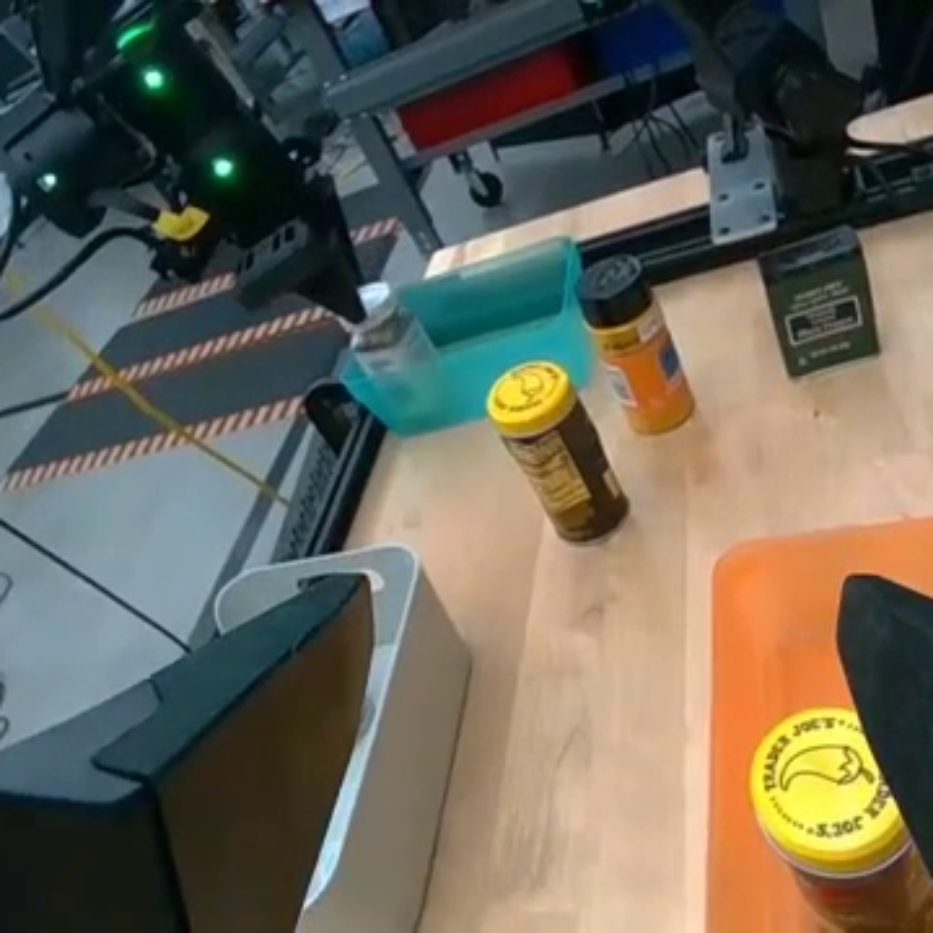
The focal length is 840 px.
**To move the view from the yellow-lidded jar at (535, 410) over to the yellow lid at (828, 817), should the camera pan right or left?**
Right.

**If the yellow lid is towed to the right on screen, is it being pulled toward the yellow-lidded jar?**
No.

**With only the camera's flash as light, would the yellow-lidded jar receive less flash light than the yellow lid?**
Yes.

